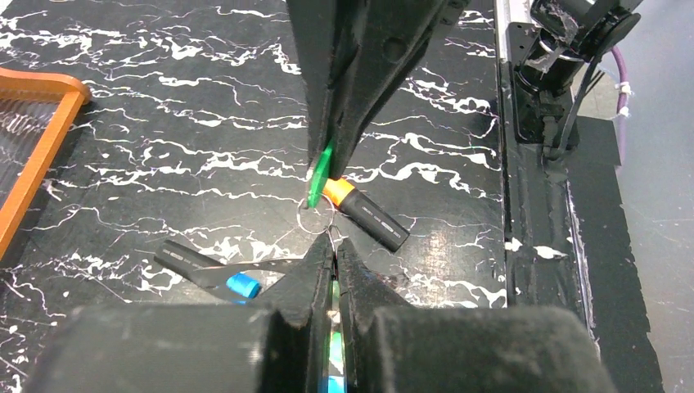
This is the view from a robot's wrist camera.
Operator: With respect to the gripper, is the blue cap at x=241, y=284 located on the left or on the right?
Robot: Left.
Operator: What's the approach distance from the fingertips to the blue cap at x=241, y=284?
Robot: Roughly 0.064 metres.
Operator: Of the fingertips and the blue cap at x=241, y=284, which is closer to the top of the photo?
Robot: The fingertips.
